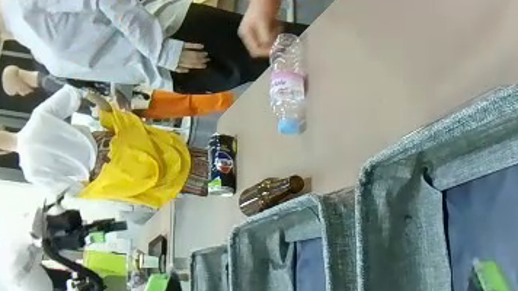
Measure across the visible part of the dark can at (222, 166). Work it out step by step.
Real size ≈ 13.7 cm
Opposite edges: (222, 134), (222, 195)
Size in the image = 195 − 134 = 61 px
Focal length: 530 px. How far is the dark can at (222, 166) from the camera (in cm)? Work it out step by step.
Distance from the camera = focal length × real size ÷ size in the image = 530 × 13.7 ÷ 61 = 119.0 cm
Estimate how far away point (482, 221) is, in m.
0.45
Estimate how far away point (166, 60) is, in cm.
139.1
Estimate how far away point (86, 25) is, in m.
1.30
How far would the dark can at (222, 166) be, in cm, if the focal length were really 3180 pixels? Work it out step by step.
Distance from the camera = focal length × real size ÷ size in the image = 3180 × 13.7 ÷ 61 = 714.2 cm
